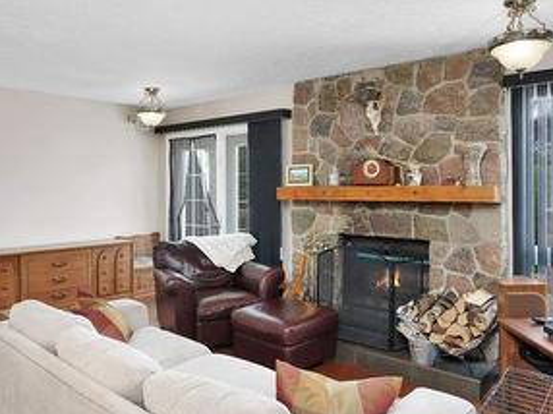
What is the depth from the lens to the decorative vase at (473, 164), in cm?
339.1
